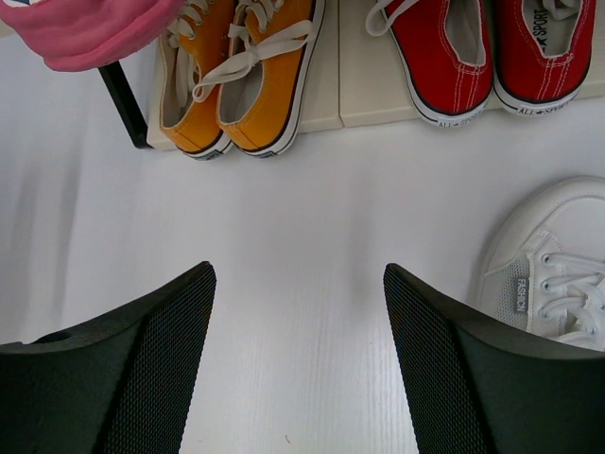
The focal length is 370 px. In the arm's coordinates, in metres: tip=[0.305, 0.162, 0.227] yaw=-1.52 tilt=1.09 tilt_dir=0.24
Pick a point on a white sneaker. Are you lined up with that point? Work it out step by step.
White sneaker: pixel (541, 283)
Where the gripper would land if it went straight down: (377, 285)
Offset right in the picture ≈ 0.122 m
Offset up in the picture ≈ 0.000 m
Picture right, in the arm's axes = (cos(yaw), sin(yaw)) = (cos(-1.52), sin(-1.52)) = (0.051, -0.999)
Picture up, in the arm's axes = (-sin(yaw), cos(yaw)) = (0.999, 0.051)
Move = offset right * picture right + offset up * picture up = 0.122 * (0.051, -0.999) + 0.000 * (0.999, 0.051) = (0.006, -0.122) m
Target = tip + move = (0.305, 0.162) + (0.006, -0.122) = (0.311, 0.040) m
Length of the move = sqrt(0.006^2 + (-0.122)^2) = 0.122 m
Lined up (within 0.02 m)? 0.122 >= 0.02, so no
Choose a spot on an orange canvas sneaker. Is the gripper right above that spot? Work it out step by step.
Orange canvas sneaker: pixel (194, 46)
Where the gripper would land if it went straight down: (377, 285)
Offset right in the picture ≈ -0.149 m
Offset up in the picture ≈ 0.219 m
Picture right, in the arm's axes = (cos(yaw), sin(yaw)) = (cos(-1.52), sin(-1.52)) = (0.051, -0.999)
Picture up, in the arm's axes = (-sin(yaw), cos(yaw)) = (0.999, 0.051)
Move = offset right * picture right + offset up * picture up = -0.149 * (0.051, -0.999) + 0.219 * (0.999, 0.051) = (0.211, 0.160) m
Target = tip + move = (0.305, 0.162) + (0.211, 0.160) = (0.516, 0.322) m
Length of the move = sqrt(0.211^2 + 0.160^2) = 0.265 m
Lined up (within 0.02 m)? 0.265 >= 0.02, so no
